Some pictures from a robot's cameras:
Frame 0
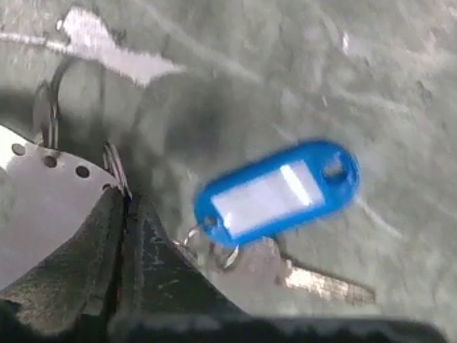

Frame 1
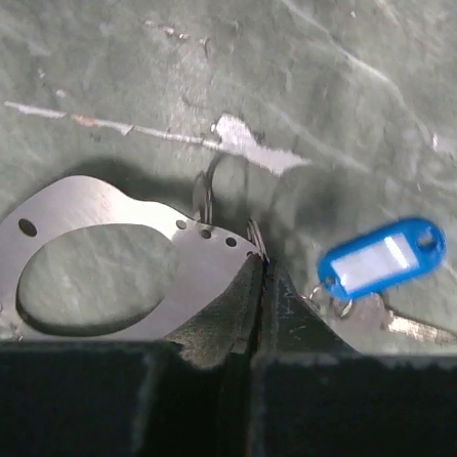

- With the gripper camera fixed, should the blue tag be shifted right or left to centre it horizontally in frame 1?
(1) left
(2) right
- (1) left
